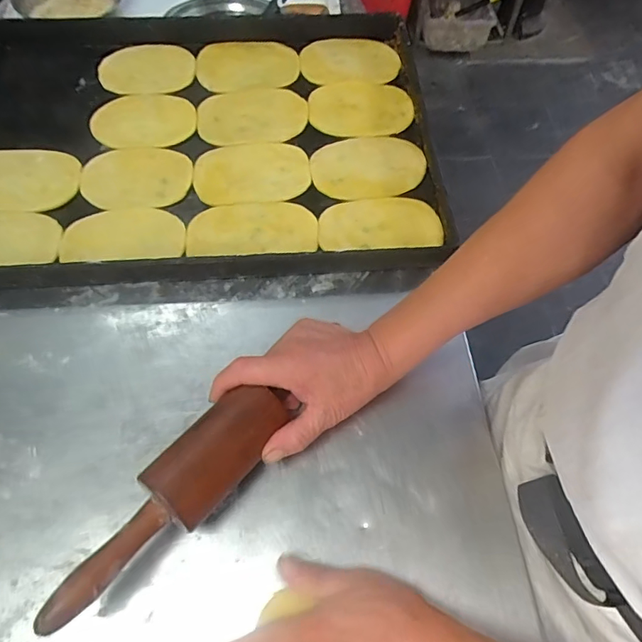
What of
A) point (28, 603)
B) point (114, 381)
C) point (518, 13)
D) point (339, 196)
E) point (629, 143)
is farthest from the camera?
point (518, 13)

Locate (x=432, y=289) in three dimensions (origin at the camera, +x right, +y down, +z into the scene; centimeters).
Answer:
(9.7, -2.8, 41.8)

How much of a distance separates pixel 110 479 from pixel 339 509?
0.200 m

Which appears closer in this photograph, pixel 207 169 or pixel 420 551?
pixel 420 551

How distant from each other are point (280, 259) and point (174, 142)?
0.246 m

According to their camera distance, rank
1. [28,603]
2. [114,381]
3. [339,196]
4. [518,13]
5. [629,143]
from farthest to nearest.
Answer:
1. [518,13]
2. [339,196]
3. [114,381]
4. [28,603]
5. [629,143]

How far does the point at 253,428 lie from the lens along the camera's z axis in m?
0.386

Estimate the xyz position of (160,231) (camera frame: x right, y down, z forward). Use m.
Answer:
(-0.181, -0.101, 0.539)

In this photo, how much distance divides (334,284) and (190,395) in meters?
0.191

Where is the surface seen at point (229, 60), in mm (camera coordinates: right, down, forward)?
(-129, -364, 667)

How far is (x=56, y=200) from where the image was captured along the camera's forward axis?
1.808ft

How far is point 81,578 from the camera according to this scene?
0.323 meters

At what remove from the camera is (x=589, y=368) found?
0.280 metres

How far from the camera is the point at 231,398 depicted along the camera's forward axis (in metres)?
0.399

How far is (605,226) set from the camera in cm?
35.8

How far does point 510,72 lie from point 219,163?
1896mm

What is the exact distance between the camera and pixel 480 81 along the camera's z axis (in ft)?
6.445

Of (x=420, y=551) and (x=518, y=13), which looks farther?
(x=518, y=13)

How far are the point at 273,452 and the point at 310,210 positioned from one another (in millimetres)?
298

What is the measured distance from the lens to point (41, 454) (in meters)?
0.423

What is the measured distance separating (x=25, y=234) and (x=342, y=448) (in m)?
0.418

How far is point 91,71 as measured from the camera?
65.0 centimetres

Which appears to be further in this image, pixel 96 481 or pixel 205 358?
pixel 205 358
